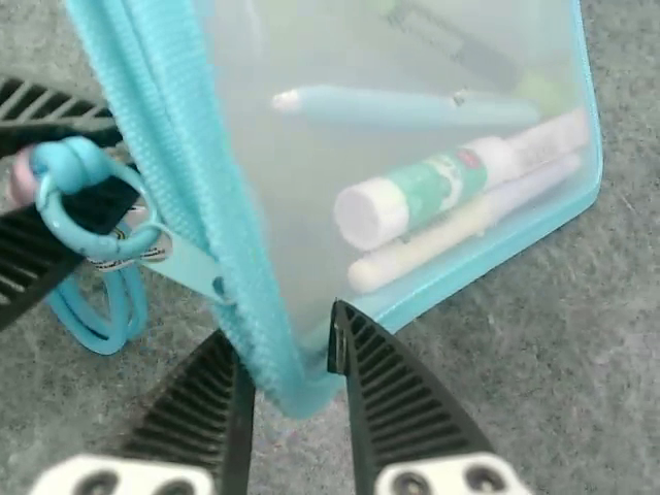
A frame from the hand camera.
(1) From the camera, how far is the teal pen at pixel (413, 106)?
Solution: Estimated at 18.0 centimeters.
(2) Range to the pale stick at pixel (454, 232)?
Solution: The camera is 18.7 centimeters from the pale stick at pixel (454, 232).
(3) Judging from the image, how far is the glue stick at pixel (413, 190) from the pale stick at pixel (454, 232)?
Solution: 2.8 centimeters
(4) For the log: distance between the point at (218, 134) and the teal pen at pixel (413, 106)?
Solution: Around 10.5 centimeters, point to point.
(5) distance the point at (170, 474) and the point at (332, 152)
Solution: Straight line: 11.4 centimeters.
(6) what depth is the glue stick at pixel (413, 190) at
Solution: 17.4 centimeters from the camera.
(7) is the point at (332, 152) closer than 10 centimeters to the camera
Solution: no
(8) Distance of the point at (528, 318) from camera < 40 centimeters?
Solution: yes
